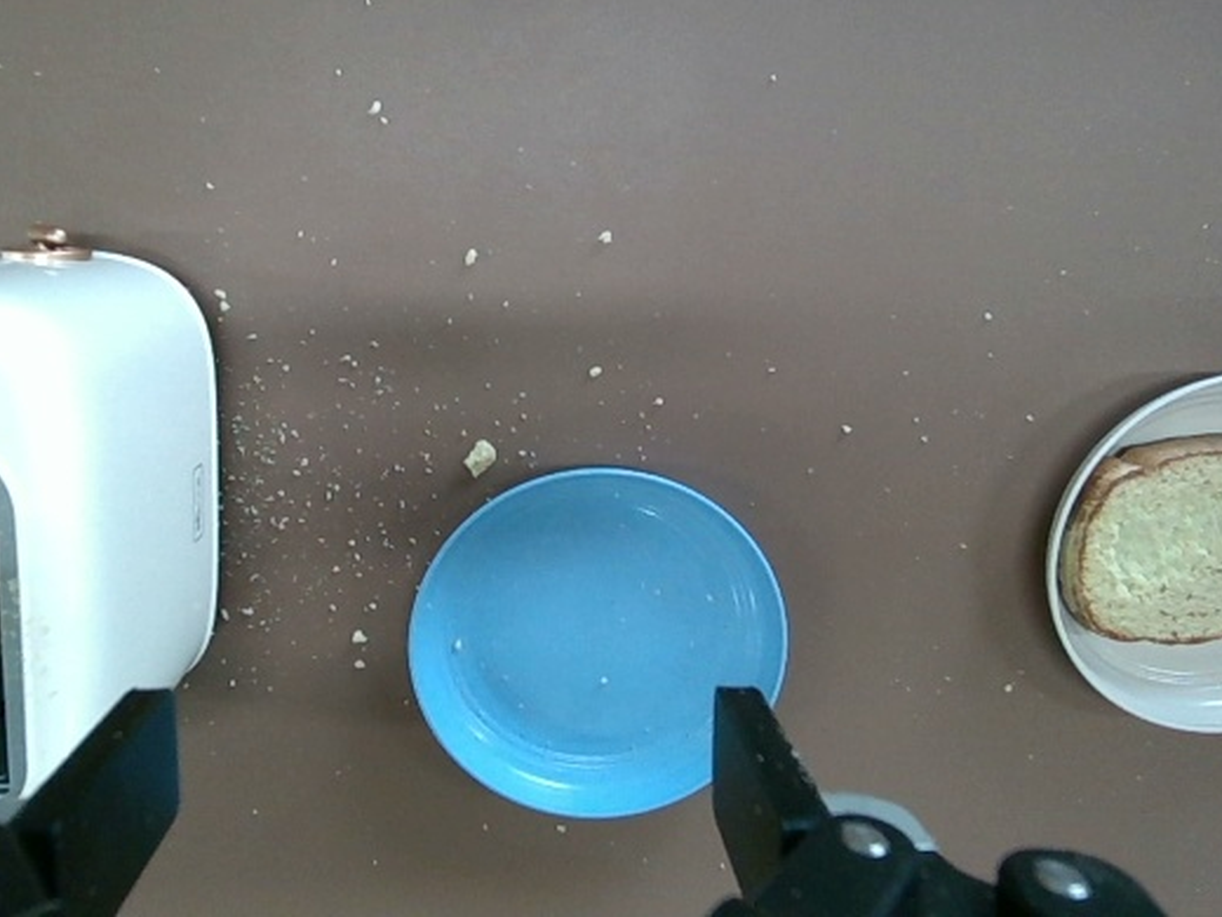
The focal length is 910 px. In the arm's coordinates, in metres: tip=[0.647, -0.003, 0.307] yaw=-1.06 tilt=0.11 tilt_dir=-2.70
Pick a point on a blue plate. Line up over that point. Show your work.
Blue plate: pixel (588, 610)
Spot straight below the gripper: (490, 360)
Offset right in the picture ≈ 0.049 m
Offset up in the picture ≈ -0.138 m
Picture right, in the arm's axes = (cos(yaw), sin(yaw)) = (cos(-1.06), sin(-1.06)) = (0.489, -0.872)
Picture up, in the arm's axes = (-sin(yaw), cos(yaw)) = (0.872, 0.489)
Move = offset right × picture right + offset up × picture up = 0.049 × (0.489, -0.872) + (-0.138) × (0.872, 0.489) = (-0.096, -0.110) m
New position = tip + move = (0.647, -0.003) + (-0.096, -0.110) = (0.551, -0.113) m
Distance to move = √((-0.096)² + (-0.110)²) = 0.146 m
Lined up before moving (within 0.02 m)? 0.146 ≥ 0.02, so no
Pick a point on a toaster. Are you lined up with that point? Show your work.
Toaster: pixel (19, 398)
Spot straight below the gripper: (490, 360)
Offset right in the picture ≈ -0.157 m
Offset up in the picture ≈ 0.023 m (as if seen from straight overhead; perspective puts the point's pixel below the landing spot)
Picture right, in the arm's axes = (cos(yaw), sin(yaw)) = (cos(-1.06), sin(-1.06)) = (0.489, -0.872)
Picture up, in the arm's axes = (-sin(yaw), cos(yaw)) = (0.872, 0.489)
Move = offset right × picture right + offset up × picture up = -0.157 × (0.489, -0.872) + 0.023 × (0.872, 0.489) = (-0.057, 0.148) m
New position = tip + move = (0.647, -0.003) + (-0.057, 0.148) = (0.590, 0.145) m
Distance to move = √((-0.057)² + 0.148²) = 0.159 m
Lined up (within 0.02 m)? 0.159 ≥ 0.02, so no
